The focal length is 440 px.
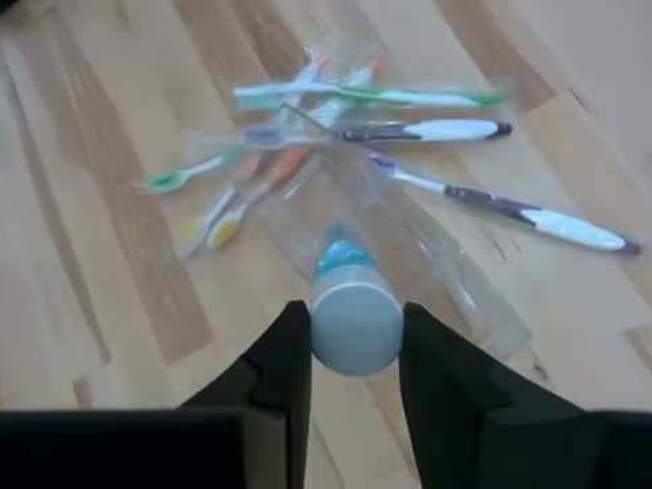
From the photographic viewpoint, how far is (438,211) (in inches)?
12.01

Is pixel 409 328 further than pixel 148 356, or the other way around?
pixel 148 356

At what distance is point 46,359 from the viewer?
1.193ft

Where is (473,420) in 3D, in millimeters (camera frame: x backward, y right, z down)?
(-64, 21, 25)

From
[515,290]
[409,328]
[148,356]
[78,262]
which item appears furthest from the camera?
[78,262]

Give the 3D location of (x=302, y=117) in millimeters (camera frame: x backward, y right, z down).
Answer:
(-321, -17, -92)

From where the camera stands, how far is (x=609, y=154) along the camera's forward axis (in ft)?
0.936

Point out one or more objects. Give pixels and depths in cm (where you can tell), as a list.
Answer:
- clear cup (423, 272)
- white cap (355, 323): 10.2 cm

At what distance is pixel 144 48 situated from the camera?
388 mm

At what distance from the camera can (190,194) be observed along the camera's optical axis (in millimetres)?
353

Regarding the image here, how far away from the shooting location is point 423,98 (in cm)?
30.2

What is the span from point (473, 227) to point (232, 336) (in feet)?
0.617

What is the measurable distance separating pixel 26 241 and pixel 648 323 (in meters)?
0.481

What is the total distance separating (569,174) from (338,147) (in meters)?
0.153

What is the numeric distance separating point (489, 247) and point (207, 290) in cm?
20.7

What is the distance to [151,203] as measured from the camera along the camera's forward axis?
14.23 inches

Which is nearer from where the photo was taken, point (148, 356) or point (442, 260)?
point (442, 260)

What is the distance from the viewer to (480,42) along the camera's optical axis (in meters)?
0.316
